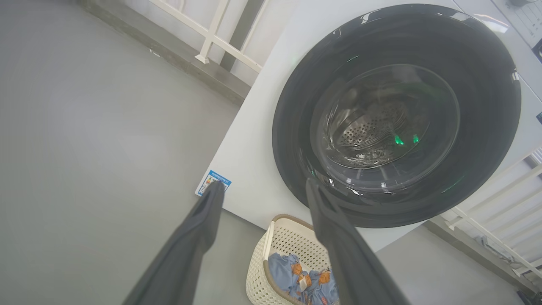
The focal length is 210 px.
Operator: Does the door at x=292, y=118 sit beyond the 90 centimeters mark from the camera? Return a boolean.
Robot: false
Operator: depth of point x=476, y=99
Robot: 37.5 centimeters
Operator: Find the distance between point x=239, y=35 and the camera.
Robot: 123.6 centimeters
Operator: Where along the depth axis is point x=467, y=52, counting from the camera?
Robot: 33.1 centimeters
